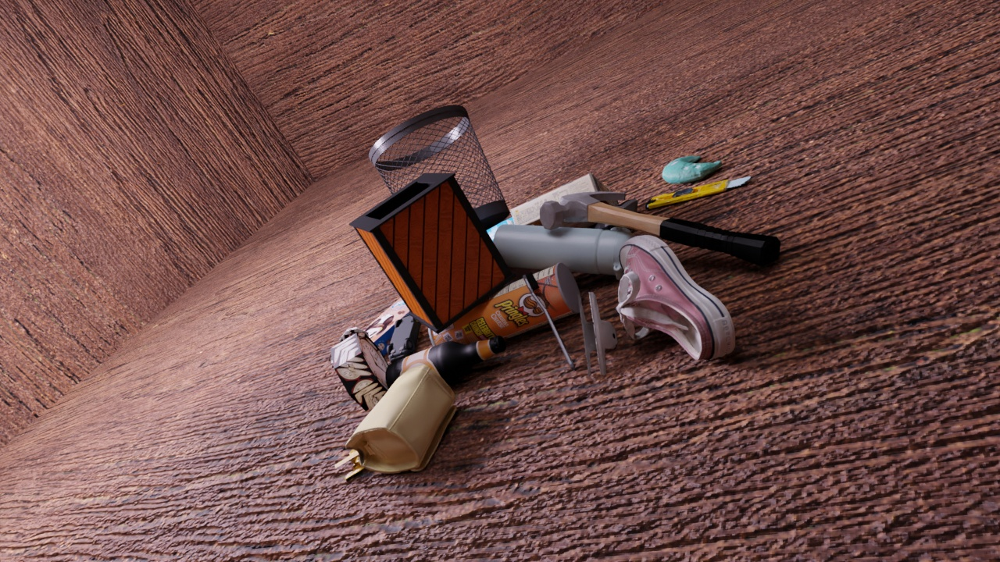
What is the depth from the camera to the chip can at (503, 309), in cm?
103.5
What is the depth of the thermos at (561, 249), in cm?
104.8
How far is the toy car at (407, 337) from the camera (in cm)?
120.5
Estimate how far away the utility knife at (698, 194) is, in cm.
112.0
